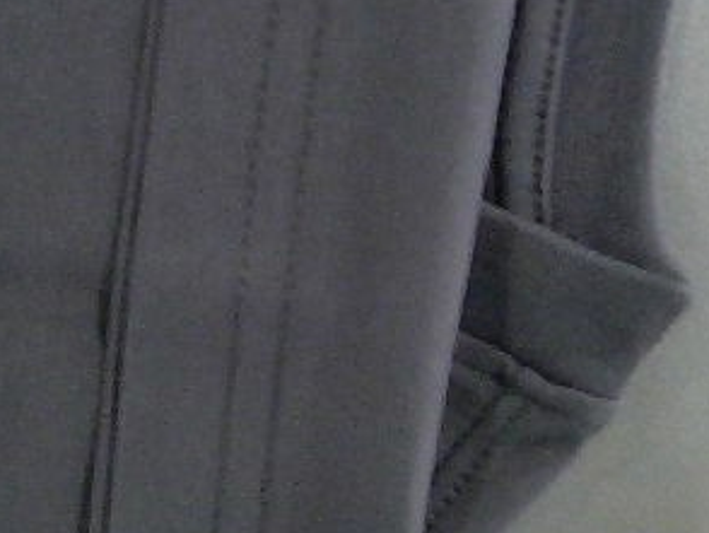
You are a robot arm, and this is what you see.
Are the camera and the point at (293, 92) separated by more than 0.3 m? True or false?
false
